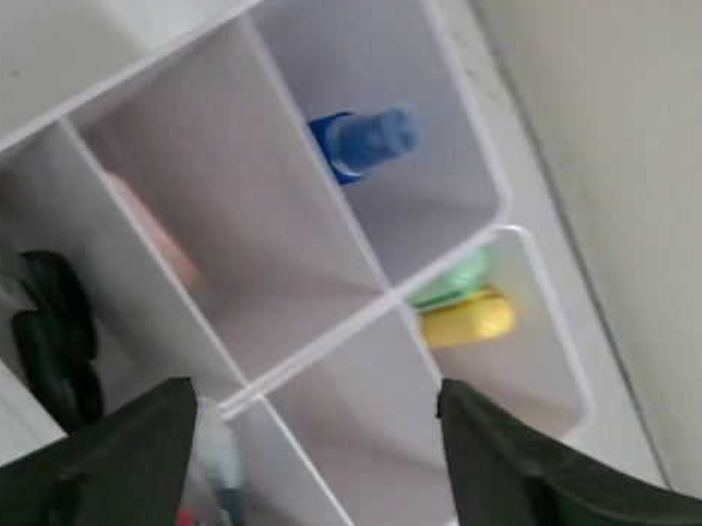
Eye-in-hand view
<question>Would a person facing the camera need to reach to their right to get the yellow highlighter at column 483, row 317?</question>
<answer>No.</answer>
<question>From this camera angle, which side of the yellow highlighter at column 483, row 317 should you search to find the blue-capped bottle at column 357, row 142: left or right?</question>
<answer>Left.</answer>
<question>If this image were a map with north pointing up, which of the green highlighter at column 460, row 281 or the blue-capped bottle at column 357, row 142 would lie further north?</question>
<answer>The blue-capped bottle.</answer>
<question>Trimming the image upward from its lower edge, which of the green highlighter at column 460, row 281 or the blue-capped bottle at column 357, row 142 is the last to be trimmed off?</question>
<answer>The blue-capped bottle.</answer>
